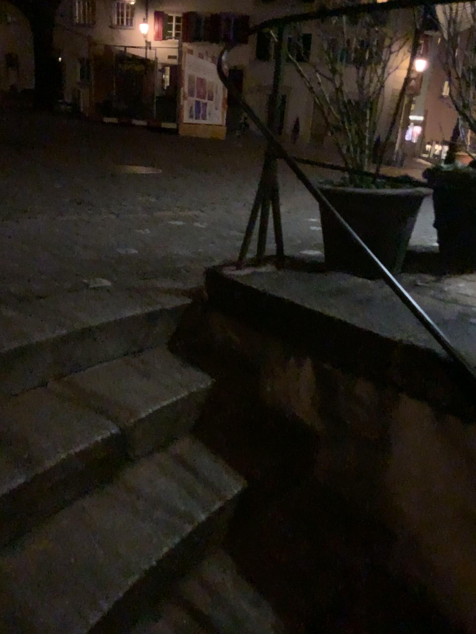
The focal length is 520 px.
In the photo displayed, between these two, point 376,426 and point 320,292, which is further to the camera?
point 320,292

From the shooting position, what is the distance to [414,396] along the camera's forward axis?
4.84 feet

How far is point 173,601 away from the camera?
1333 millimetres

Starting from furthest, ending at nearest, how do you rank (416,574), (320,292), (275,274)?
(275,274)
(320,292)
(416,574)

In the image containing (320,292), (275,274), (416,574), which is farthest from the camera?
(275,274)

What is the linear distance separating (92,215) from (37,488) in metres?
2.47

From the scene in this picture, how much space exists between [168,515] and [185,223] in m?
2.25

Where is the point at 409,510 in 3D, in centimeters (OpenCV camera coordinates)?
(51, 60, 157)

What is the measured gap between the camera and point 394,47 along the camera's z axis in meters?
1.85

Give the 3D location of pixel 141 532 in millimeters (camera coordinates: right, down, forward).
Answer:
(-243, 564, 1328)

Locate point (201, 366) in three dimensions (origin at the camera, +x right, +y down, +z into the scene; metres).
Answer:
(-0.13, 0.21, 1.93)

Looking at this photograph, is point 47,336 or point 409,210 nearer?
point 47,336

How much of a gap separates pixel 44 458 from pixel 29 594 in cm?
30

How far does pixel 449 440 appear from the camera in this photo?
1.43m

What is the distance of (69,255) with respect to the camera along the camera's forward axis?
2.51 metres

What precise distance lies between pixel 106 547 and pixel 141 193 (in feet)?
11.4

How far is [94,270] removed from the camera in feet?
7.53

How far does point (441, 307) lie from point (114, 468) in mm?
1243

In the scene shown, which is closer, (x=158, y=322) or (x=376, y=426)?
(x=376, y=426)

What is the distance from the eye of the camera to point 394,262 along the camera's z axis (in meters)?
2.17

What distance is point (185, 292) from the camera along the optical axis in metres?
2.10

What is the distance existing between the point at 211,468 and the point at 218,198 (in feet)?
9.83

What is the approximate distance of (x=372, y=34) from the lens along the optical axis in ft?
6.22
